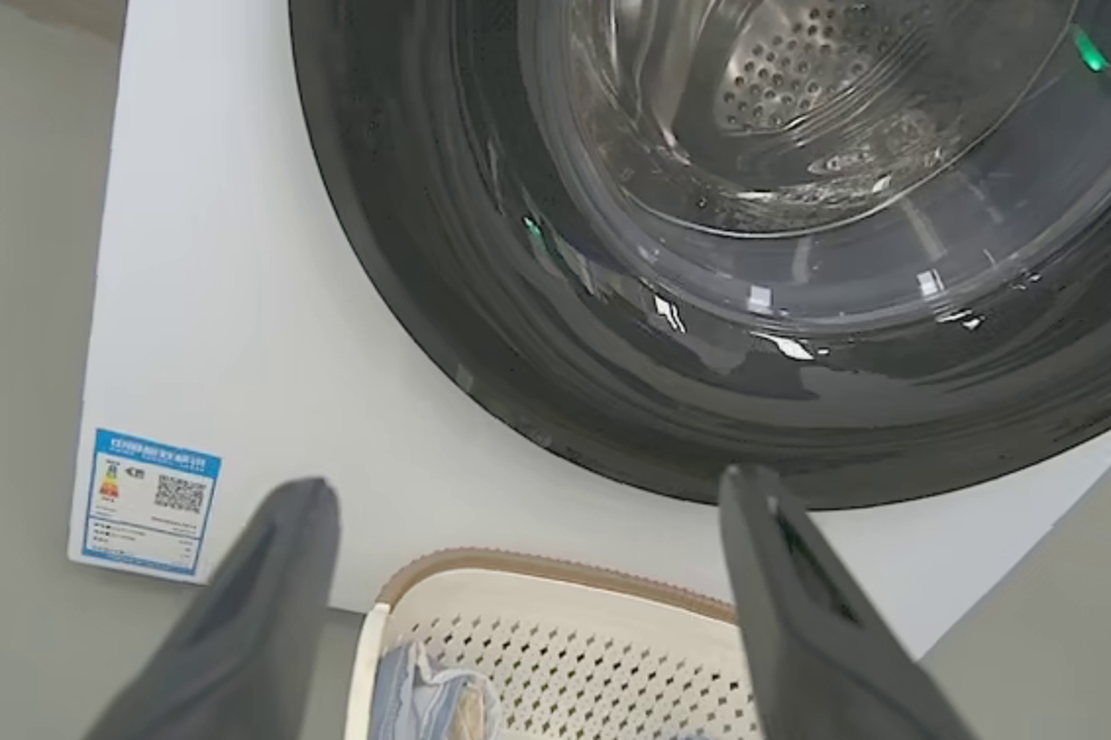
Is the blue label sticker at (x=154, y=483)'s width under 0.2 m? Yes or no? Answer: Yes
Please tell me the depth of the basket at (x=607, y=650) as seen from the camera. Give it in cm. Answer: 59.7 cm
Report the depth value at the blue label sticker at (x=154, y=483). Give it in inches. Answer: 21.1 in
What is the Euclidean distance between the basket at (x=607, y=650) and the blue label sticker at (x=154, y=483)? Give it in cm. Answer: 28.4 cm
